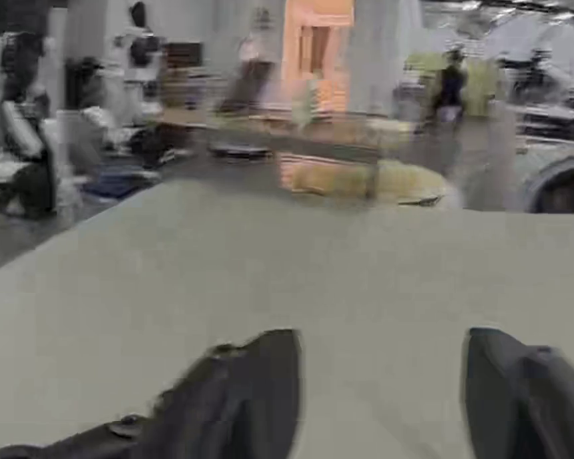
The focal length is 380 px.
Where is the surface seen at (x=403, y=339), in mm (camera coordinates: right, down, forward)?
(165, 168, 538)

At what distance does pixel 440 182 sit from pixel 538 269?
1242 mm

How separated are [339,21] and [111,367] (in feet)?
20.238

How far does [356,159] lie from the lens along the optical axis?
1.116 m

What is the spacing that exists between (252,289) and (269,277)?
0.172 feet

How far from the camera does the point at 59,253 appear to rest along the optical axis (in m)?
0.779

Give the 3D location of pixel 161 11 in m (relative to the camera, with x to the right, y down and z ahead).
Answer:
(-1.898, -2.898, 4.594)

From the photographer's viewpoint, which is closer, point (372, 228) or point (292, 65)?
point (372, 228)

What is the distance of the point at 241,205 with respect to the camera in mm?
1116

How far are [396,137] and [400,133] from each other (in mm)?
81

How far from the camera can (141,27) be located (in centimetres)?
310.3

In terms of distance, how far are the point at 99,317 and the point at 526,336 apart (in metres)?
0.674

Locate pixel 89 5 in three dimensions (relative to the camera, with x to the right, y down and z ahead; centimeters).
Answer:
(-265.9, -261.0, 389.7)

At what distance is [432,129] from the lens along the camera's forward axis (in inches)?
226.96

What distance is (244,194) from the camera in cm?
121.4

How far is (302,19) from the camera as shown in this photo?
18.506 ft

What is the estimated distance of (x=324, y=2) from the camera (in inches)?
212.79

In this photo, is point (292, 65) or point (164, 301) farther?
point (292, 65)

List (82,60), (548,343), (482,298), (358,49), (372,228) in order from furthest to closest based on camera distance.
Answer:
(358,49), (82,60), (372,228), (482,298), (548,343)

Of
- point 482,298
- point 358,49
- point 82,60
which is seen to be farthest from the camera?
point 358,49

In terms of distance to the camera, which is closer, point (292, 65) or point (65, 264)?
point (65, 264)

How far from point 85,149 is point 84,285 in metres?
1.373

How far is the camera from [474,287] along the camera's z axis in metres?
0.652
